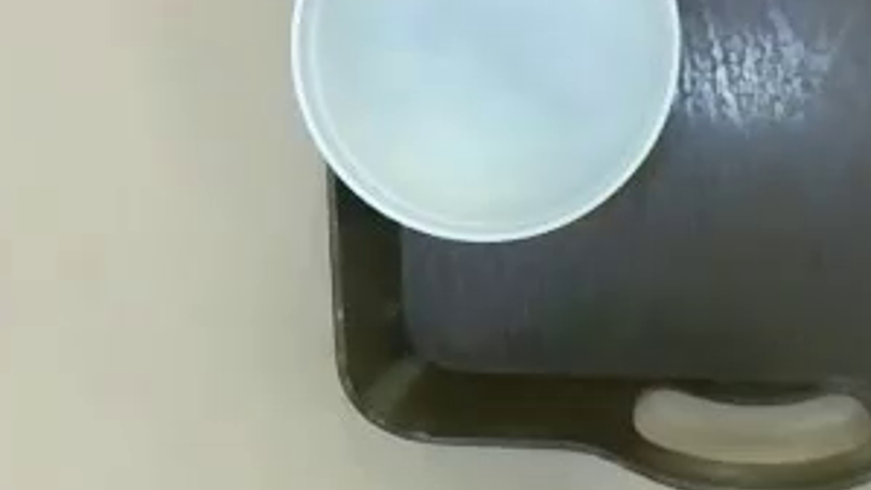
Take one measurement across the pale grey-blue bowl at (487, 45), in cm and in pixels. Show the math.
True size ~ 11.7 cm
Edge pixels: (292, 48), (680, 48)
Apparent size = 680 - 292 = 388 px
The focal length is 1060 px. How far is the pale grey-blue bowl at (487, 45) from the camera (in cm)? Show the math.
Distance = focal length * true size / apparent size = 1060 * 11.7 / 388 = 32.0 cm
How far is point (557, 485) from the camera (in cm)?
38.7
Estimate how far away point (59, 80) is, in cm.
36.0
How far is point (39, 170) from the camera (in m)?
0.370
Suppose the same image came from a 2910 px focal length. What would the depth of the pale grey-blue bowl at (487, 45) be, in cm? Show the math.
Distance = focal length * true size / apparent size = 2910 * 11.7 / 388 = 87.8 cm
